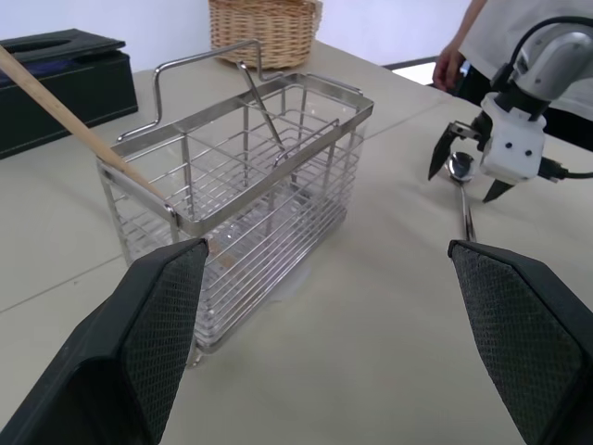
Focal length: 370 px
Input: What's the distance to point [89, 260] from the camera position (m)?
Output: 0.313
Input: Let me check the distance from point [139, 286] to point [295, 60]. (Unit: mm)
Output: 682
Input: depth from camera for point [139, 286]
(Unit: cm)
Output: 6.8
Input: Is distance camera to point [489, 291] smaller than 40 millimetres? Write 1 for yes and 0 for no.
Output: 0
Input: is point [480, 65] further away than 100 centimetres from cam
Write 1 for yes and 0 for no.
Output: 0
